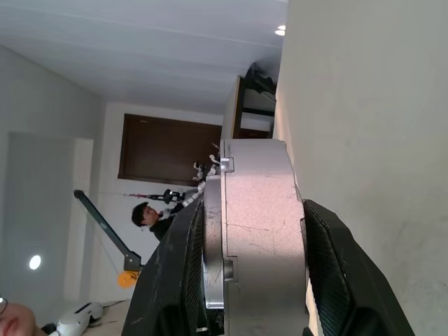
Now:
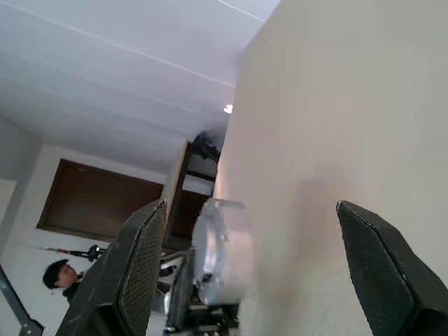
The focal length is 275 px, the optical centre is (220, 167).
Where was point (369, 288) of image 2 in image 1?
on the gripper
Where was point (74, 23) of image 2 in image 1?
out of view
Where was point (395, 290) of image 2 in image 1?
on the gripper
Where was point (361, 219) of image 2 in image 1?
on the gripper
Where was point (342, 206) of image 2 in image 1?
on the gripper
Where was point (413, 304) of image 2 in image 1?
on the gripper
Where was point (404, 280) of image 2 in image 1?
on the gripper
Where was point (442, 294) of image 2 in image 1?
on the gripper
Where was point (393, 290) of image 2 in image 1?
on the gripper
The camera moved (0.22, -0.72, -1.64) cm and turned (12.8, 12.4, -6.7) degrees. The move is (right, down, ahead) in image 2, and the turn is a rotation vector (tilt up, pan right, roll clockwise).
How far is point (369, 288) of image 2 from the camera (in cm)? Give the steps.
In image 1: it moves with the camera, so can't triangulate
Estimated depth ≈ 8.0 cm
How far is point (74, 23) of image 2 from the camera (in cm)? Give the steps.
In image 1: out of view, so can't triangulate
Estimated depth ≈ 91.7 cm
